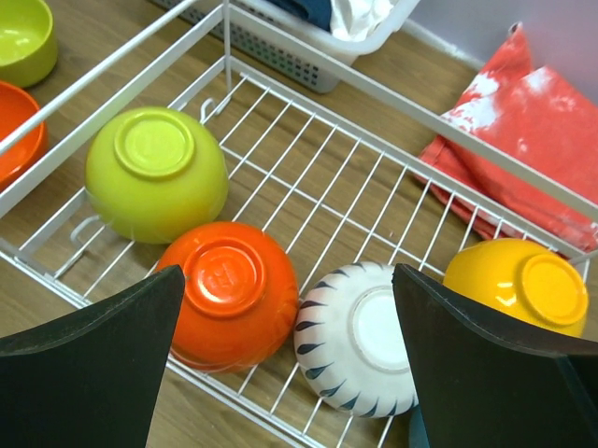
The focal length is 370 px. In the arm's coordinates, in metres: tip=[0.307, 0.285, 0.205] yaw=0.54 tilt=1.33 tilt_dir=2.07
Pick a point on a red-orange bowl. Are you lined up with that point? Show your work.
Red-orange bowl: at (239, 305)
Going straight down, the gripper lands at: (269, 324)
Error right in the picture ≈ -0.020 m
Error up in the picture ≈ 0.007 m
Picture right, in the arm's axes = (cos(yaw), sin(yaw)) = (cos(0.54), sin(0.54)) = (0.858, 0.514)
Picture up, in the arm's axes = (-sin(yaw), cos(yaw)) = (-0.514, 0.858)
Move = error right × picture right + error up × picture up = -0.020 × (0.858, 0.514) + 0.007 × (-0.514, 0.858) = (-0.021, -0.004) m
Goal = tip + move = (0.307, 0.285) + (-0.021, -0.004) = (0.286, 0.281) m
Length of the move = √((-0.021)² + (-0.004)²) = 0.021 m
Lined up (within 0.02 m)? 0.021 ≥ 0.02, so no
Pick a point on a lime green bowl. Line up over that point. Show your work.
Lime green bowl: at (156, 176)
Going straight down, the gripper lands at: (269, 324)
Error right in the picture ≈ -0.080 m
Error up in the picture ≈ 0.091 m
Picture right, in the arm's axes = (cos(yaw), sin(yaw)) = (cos(0.54), sin(0.54)) = (0.858, 0.514)
Picture up, in the arm's axes = (-sin(yaw), cos(yaw)) = (-0.514, 0.858)
Move = error right × picture right + error up × picture up = -0.080 × (0.858, 0.514) + 0.091 × (-0.514, 0.858) = (-0.115, 0.037) m
Goal = tip + move = (0.307, 0.285) + (-0.115, 0.037) = (0.192, 0.322) m
Length of the move = √((-0.115)² + 0.037²) = 0.121 m
Lined up before the move (within 0.02 m)? 0.121 ≥ 0.02, so no
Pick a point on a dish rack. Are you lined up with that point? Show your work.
Dish rack: at (385, 218)
Going straight down, the gripper lands at: (269, 324)
Error right in the picture ≈ 0.123 m
Error up in the picture ≈ 0.128 m
Picture right, in the arm's axes = (cos(yaw), sin(yaw)) = (cos(0.54), sin(0.54)) = (0.858, 0.514)
Picture up, in the arm's axes = (-sin(yaw), cos(yaw)) = (-0.514, 0.858)
Move = error right × picture right + error up × picture up = 0.123 × (0.858, 0.514) + 0.128 × (-0.514, 0.858) = (0.040, 0.173) m
Goal = tip + move = (0.307, 0.285) + (0.040, 0.173) = (0.347, 0.458) m
Length of the move = √(0.040² + 0.173²) = 0.178 m
Lined up (within 0.02 m)? 0.178 ≥ 0.02, so no
